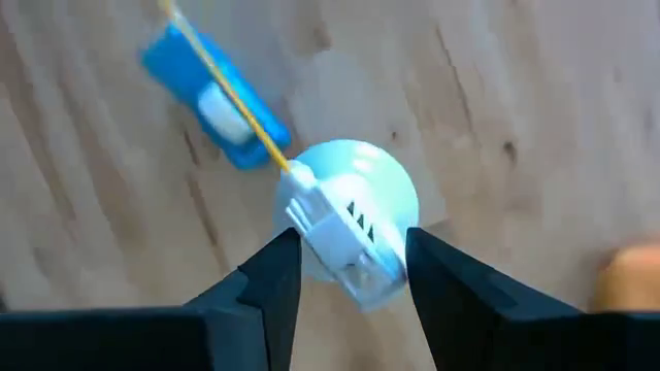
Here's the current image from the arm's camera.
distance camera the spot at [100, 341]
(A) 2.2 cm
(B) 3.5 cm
B
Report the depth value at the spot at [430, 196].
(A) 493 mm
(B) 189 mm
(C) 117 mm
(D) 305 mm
D
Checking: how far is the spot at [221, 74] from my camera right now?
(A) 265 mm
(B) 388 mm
A
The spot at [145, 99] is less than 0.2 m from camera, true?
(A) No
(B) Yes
A
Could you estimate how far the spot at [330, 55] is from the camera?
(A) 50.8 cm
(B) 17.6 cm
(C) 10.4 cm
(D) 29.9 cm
D
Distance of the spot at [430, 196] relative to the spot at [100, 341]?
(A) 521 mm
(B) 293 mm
B
